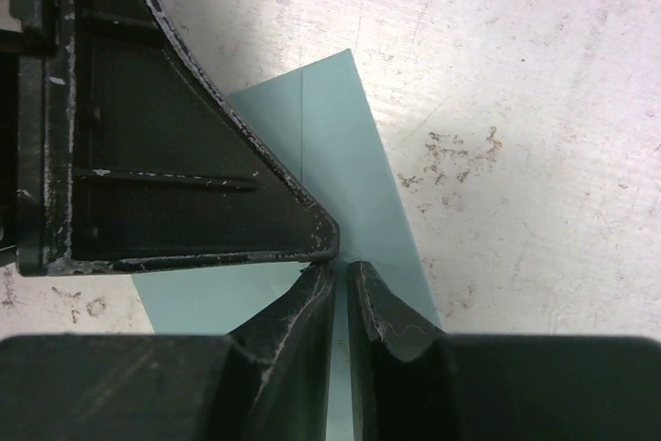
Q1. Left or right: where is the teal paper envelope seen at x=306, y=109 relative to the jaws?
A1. From the hand's current position, the teal paper envelope seen at x=306, y=109 is to the left.

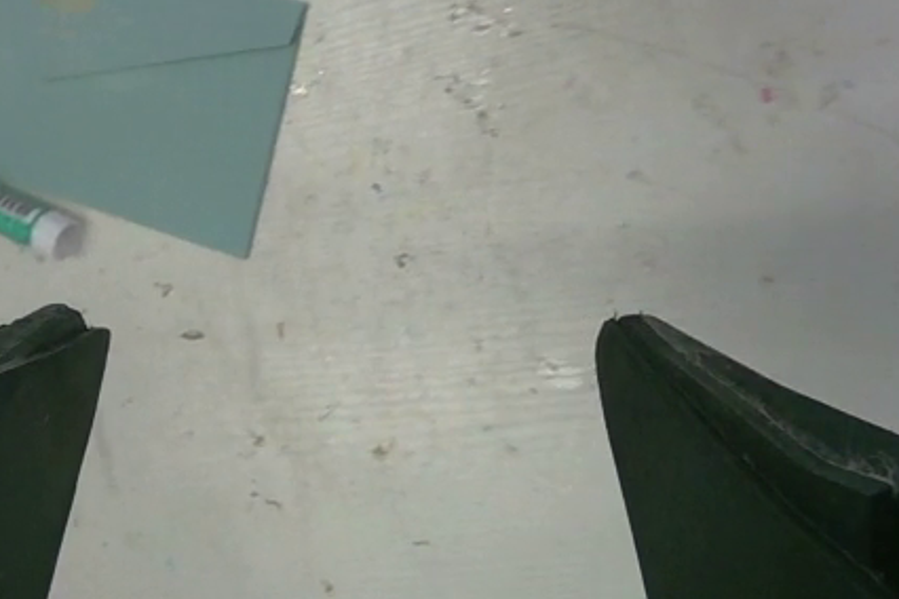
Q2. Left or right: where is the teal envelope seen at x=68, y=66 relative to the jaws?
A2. From the hand's current position, the teal envelope seen at x=68, y=66 is to the left.

